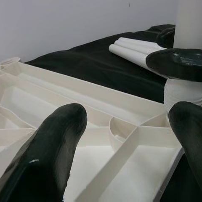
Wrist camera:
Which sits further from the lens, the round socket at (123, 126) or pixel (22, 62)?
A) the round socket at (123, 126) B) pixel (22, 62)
B)
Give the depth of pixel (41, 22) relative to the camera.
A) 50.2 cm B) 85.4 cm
A)
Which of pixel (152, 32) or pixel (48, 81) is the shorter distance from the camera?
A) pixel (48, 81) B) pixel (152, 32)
A)
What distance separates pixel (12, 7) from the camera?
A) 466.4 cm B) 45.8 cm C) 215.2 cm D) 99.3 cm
B)
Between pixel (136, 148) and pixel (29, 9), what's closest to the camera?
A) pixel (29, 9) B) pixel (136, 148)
B)
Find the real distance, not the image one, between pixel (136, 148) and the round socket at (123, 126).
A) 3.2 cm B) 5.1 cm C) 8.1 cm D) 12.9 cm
A)
